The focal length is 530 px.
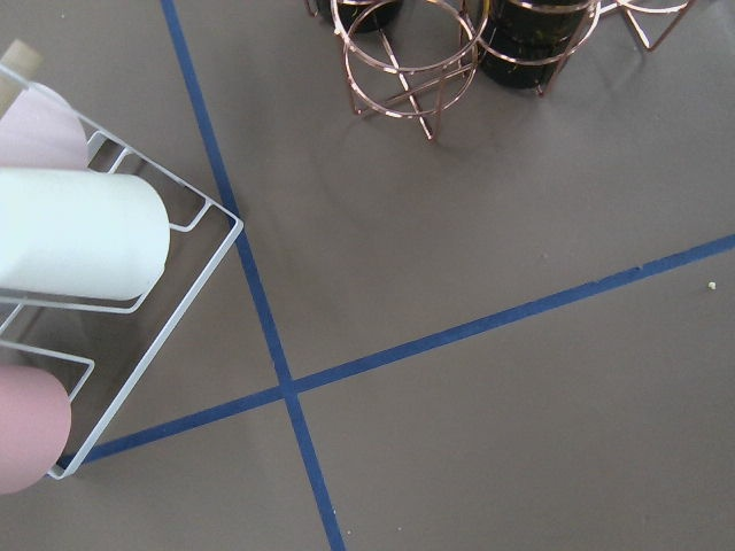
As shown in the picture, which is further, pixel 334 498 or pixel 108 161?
pixel 108 161

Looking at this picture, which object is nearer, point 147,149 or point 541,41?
point 541,41

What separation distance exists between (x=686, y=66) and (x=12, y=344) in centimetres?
53.8

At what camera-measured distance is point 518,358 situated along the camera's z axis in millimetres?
376

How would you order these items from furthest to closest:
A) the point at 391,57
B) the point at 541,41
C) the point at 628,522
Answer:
the point at 391,57, the point at 628,522, the point at 541,41

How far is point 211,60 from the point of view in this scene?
415mm

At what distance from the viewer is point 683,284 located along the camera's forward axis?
0.375 m

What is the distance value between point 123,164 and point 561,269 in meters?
0.336

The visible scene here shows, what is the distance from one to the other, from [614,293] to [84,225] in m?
0.337

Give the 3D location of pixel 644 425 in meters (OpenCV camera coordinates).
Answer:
(0.189, 0.100, 0.365)

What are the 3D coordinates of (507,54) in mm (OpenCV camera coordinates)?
(93, -150, 357)

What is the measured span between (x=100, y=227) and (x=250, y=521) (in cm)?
22.7

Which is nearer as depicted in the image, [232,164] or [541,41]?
[541,41]

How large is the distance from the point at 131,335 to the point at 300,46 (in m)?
0.254

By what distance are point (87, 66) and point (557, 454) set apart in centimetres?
45.8

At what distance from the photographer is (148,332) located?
0.394 metres

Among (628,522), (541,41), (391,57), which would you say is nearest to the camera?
(541,41)

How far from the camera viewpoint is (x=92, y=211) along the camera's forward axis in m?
0.272

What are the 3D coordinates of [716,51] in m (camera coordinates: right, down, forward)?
(0.258, -0.169, 0.393)

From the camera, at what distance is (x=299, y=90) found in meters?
0.409

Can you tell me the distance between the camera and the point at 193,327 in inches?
15.45

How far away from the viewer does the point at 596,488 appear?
36.2 cm

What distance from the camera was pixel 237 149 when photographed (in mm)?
406
